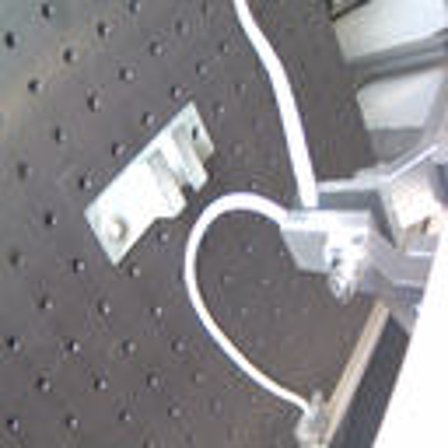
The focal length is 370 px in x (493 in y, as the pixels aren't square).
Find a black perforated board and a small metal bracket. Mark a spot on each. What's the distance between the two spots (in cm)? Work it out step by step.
Black perforated board: at (92, 355), depth ≈ 20.6 cm
Small metal bracket: at (148, 187), depth ≈ 20.9 cm
Gap in the image plane ≈ 8.1 cm
Depth gap = 20.9 - 20.6 = 0.3 cm
Total distance = sqrt(gap in the image plane^2 + depth gap^2) = sqrt(8.1^2 + 0.3^2) = 8.1 cm
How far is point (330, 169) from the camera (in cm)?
32.8
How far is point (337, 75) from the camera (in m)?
0.334
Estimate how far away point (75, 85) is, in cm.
19.5
